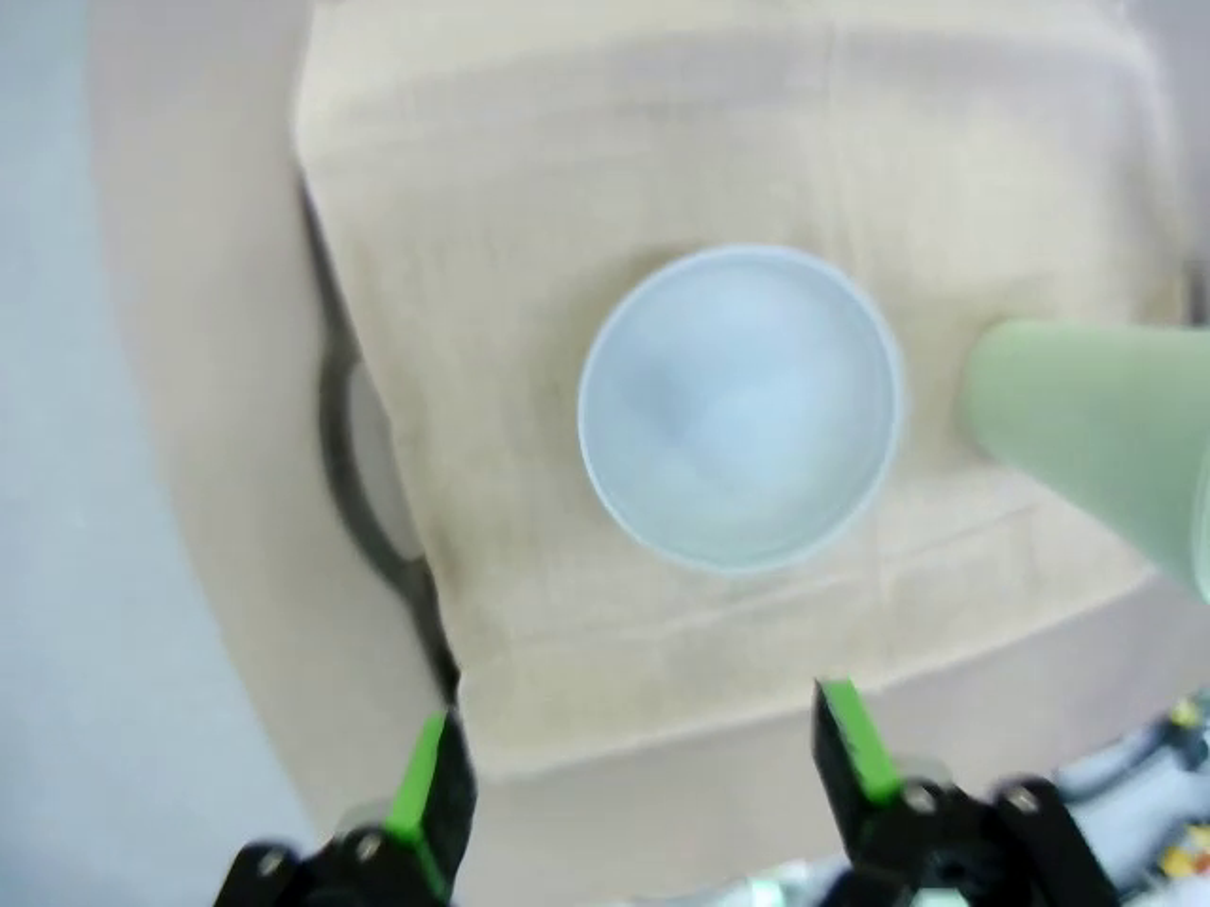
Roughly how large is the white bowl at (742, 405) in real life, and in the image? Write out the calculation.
True size ~ 13.1 cm
Edge pixels: (739, 246), (739, 571)
Apparent size = 571 - 246 = 325 px
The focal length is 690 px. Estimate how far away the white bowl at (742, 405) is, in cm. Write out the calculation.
Depth = focal length * true size / apparent size = 690 * 13.1 / 325 = 27.8 cm
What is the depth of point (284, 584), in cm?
28.5
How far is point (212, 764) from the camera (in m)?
0.322
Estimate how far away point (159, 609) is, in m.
0.292
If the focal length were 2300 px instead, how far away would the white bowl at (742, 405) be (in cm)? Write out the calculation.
Depth = focal length * true size / apparent size = 2300 * 13.1 / 325 = 92.7 cm
